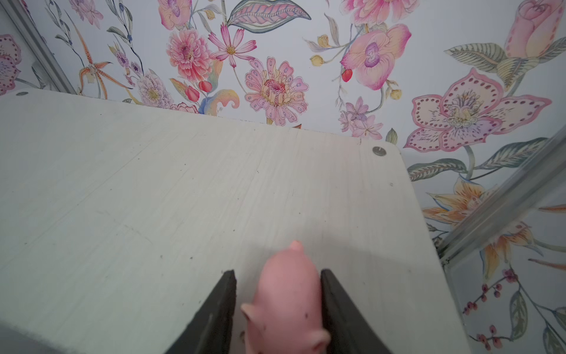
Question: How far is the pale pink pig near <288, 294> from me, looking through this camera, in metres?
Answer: Approx. 0.076 metres

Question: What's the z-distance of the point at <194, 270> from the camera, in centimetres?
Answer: Approx. 10.9 centimetres

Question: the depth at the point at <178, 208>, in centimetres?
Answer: Approx. 13.9 centimetres

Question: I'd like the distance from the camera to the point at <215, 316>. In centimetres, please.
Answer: Approx. 6.7 centimetres

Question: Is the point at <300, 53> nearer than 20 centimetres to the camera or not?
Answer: Nope

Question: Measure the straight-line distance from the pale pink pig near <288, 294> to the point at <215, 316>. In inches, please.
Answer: Approx. 1.0 inches

